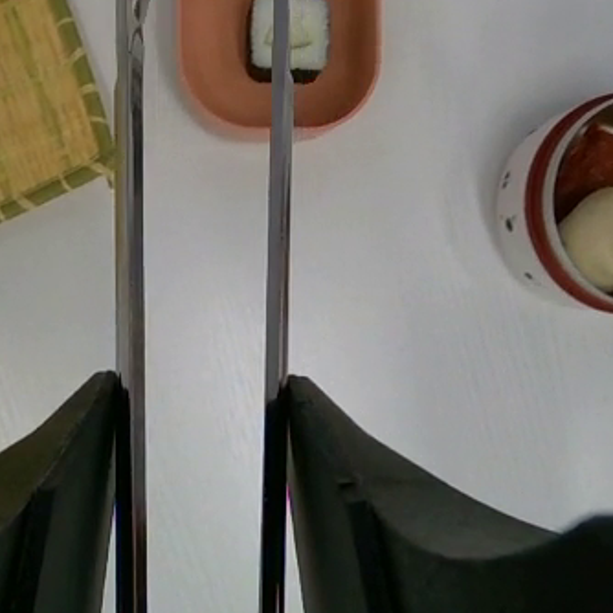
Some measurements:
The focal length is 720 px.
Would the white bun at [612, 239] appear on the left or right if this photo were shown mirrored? Left.
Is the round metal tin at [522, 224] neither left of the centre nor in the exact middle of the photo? Yes.
